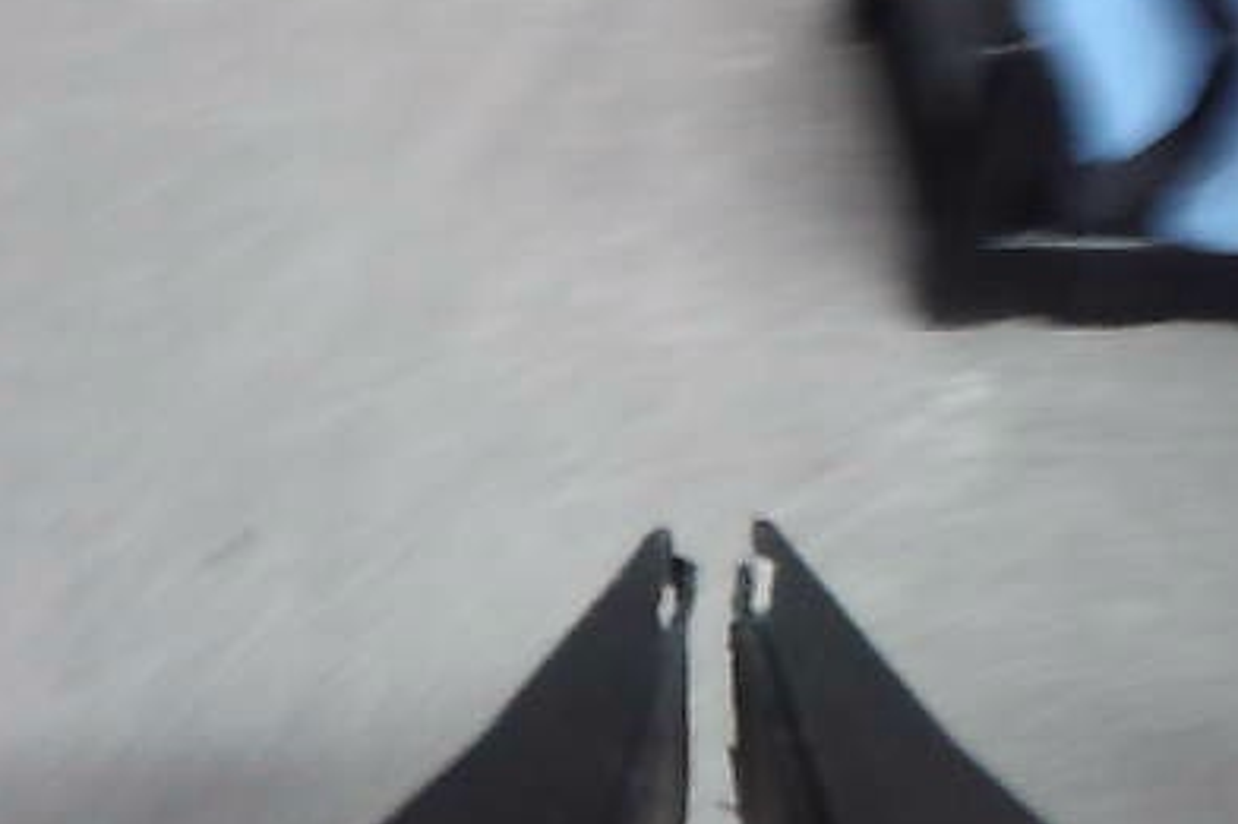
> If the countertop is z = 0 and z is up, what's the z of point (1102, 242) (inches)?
0.8
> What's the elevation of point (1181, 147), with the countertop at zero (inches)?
1.7
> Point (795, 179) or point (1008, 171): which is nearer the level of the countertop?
point (795, 179)
